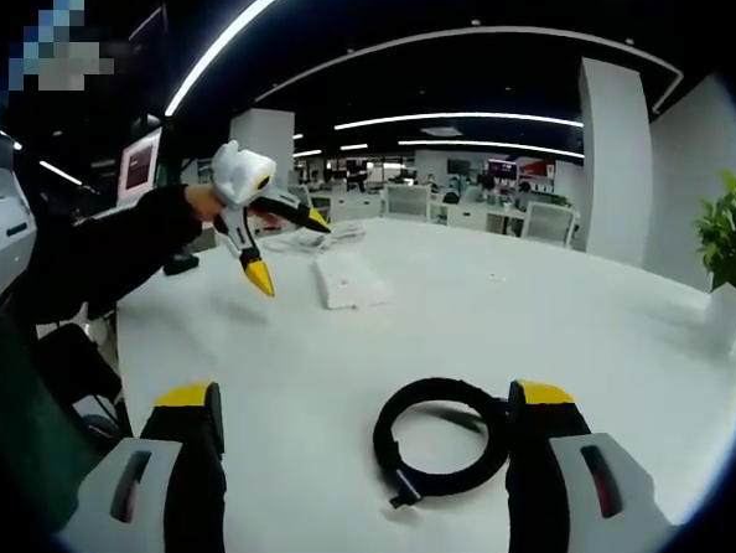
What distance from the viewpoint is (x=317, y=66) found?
3.014 m

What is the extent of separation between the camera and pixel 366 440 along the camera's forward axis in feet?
0.539

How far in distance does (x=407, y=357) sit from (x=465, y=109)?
549.4 centimetres

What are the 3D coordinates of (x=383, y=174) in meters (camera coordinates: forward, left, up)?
(5.429, -0.343, 2.241)

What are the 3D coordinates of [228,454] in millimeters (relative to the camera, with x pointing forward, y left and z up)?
(136, 100, -129)

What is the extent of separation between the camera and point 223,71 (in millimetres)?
2718

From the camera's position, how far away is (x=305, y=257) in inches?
24.09

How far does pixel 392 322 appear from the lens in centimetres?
33.1

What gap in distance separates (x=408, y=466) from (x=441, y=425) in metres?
0.056

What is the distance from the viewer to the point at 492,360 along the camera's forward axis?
0.817 ft

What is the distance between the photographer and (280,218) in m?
0.407

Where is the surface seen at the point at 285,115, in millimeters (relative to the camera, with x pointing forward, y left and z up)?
(4377, 1653, 3239)

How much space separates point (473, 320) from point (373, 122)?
5.893 m

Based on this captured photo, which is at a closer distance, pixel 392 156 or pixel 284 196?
pixel 284 196

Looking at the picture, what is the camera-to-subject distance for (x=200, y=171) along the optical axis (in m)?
5.028

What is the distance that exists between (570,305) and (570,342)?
0.142 m

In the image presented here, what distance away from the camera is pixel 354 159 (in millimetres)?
5632

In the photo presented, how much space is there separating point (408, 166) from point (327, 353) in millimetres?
5853

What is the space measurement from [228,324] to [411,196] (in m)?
2.635

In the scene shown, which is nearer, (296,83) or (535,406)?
(535,406)

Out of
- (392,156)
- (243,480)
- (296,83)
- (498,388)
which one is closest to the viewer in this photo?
(243,480)

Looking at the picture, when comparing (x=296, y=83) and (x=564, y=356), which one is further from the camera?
(x=296, y=83)

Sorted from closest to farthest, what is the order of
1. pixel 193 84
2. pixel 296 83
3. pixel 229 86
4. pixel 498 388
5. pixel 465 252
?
pixel 498 388 < pixel 465 252 < pixel 193 84 < pixel 229 86 < pixel 296 83
